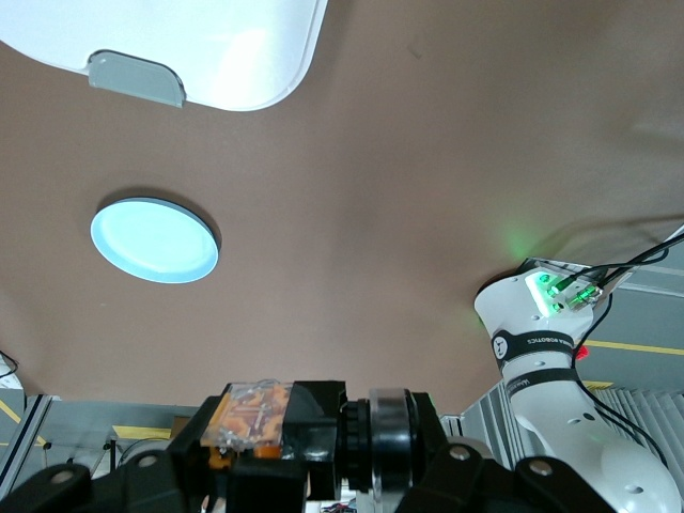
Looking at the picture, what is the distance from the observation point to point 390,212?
620mm

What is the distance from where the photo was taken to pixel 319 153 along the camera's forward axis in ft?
1.769

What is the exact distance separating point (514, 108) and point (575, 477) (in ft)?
1.592

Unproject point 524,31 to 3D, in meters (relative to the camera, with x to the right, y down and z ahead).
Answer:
(0.189, -0.238, 0.430)

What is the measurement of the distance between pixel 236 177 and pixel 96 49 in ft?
0.937

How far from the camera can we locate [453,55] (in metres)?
0.447

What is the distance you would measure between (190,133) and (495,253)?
19.92 inches

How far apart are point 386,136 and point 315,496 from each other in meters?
0.462

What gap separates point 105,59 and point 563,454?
2.095ft

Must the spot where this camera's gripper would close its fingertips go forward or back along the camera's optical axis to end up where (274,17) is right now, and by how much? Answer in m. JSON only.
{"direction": "forward", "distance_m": 0.104}

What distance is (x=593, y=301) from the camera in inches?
26.96

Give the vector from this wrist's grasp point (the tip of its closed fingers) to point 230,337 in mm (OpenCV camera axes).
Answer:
(-234, 110, 723)

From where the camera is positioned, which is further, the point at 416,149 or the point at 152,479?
the point at 416,149

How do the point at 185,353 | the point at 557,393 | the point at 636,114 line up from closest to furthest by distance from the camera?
1. the point at 636,114
2. the point at 557,393
3. the point at 185,353

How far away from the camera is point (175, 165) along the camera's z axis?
0.547 m

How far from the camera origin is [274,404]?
13.8 centimetres

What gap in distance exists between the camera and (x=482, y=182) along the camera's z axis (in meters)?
0.581

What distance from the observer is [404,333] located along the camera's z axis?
0.895 meters

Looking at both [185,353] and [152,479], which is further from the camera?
[185,353]

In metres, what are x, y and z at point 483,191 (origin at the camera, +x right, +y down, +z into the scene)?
(0.201, -0.096, 0.595)

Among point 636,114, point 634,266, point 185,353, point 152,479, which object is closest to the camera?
point 152,479

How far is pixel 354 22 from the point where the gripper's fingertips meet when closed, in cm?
39.6

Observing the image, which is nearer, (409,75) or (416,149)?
(409,75)

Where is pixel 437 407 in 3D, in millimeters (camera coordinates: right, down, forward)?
(277, 445, 1226)

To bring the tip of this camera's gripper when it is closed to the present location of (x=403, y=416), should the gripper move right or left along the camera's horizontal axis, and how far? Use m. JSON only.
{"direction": "right", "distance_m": 0.030}

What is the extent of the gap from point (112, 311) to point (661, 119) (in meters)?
0.941

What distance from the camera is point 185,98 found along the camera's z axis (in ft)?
1.028
